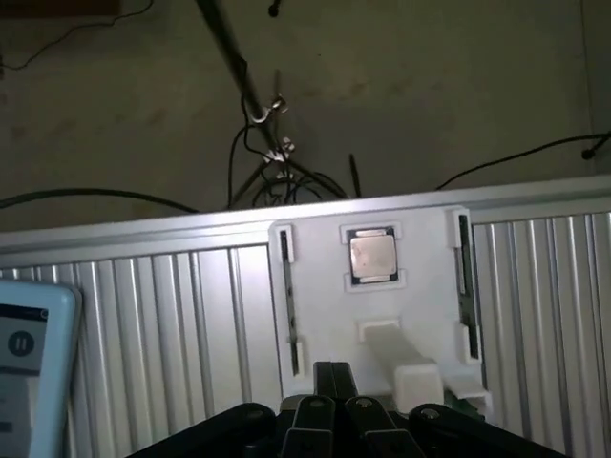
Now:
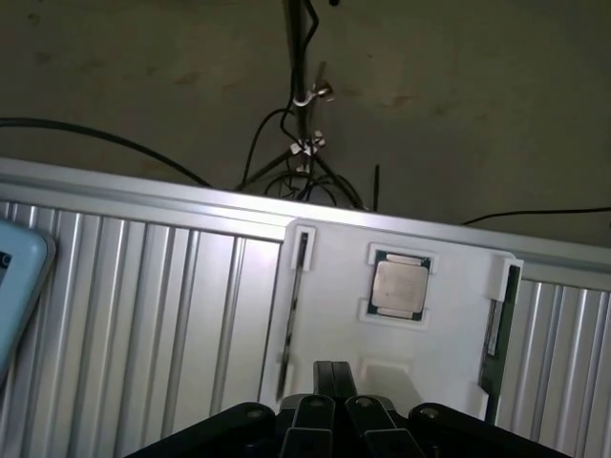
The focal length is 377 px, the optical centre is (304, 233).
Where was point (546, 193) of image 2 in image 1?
[514, 140]
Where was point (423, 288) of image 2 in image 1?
[393, 252]
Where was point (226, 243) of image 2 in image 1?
[222, 256]
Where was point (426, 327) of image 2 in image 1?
[404, 284]
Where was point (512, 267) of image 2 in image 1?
[461, 217]
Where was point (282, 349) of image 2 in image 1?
[288, 332]
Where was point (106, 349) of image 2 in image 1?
[143, 369]
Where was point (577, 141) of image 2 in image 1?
[531, 86]
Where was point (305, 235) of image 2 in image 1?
[283, 233]
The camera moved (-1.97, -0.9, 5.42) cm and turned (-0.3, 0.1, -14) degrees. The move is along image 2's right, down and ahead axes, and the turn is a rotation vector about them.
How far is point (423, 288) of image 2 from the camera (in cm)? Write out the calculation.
Match in image 1: (393, 252)
Lens distortion: small
With the camera's turn undone = (393, 252) rotated by (0.3, -0.1, 14) degrees = (385, 271)
Parallax in x = 385 - 423 = -38 px
Pixels from centre = 385 - 304 = 81 px
Depth = (focal length * move right - pixels from centre * move ahead) / parallax = (377 * (-1.97) - 81 * 5.42) / (-38) = (-742.69 - 439.02) / (-38) = -1181.71 / (-38) = 31.1 cm
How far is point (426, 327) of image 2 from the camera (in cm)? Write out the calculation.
Match in image 1: (404, 284)
Lens distortion: small
With the camera's turn undone = (404, 284) rotated by (0.3, -0.1, 14) degrees = (388, 305)
Parallax in x = 388 - 426 = -38 px
Pixels from centre = 388 - 304 = 84 px
Depth = (focal length * move right - pixels from centre * move ahead) / parallax = (377 * (-1.97) - 84 * 5.42) / (-38) = (-742.69 - 455.28) / (-38) = -1197.97 / (-38) = 31.5 cm
